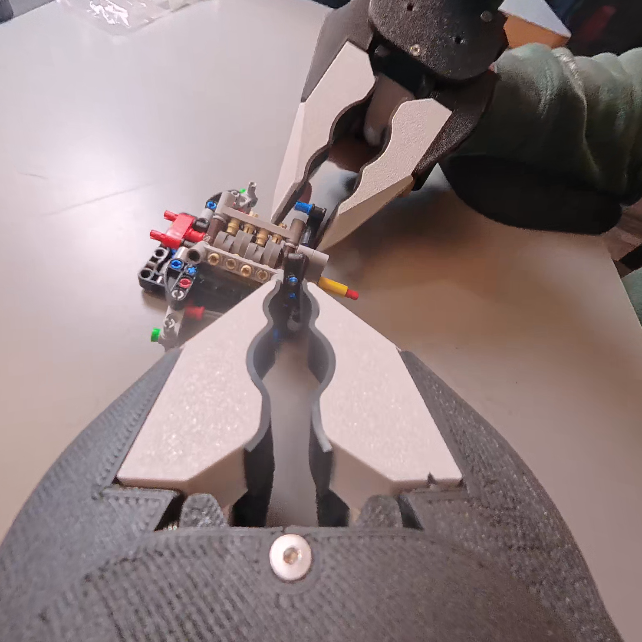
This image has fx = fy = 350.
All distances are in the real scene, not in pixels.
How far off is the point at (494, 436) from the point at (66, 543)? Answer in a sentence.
Between the point at (66, 543) and the point at (494, 436), the distance is 8.0 centimetres.
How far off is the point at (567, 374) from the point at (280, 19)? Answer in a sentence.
Between the point at (280, 19) and the point at (567, 374), the distance is 51.3 centimetres.
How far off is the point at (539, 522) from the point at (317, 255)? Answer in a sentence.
Between the point at (317, 255) and the point at (539, 522), the distance is 13.5 centimetres.
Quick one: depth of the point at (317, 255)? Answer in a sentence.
In this image, the depth of the point at (317, 255) is roughly 17.3 centimetres.
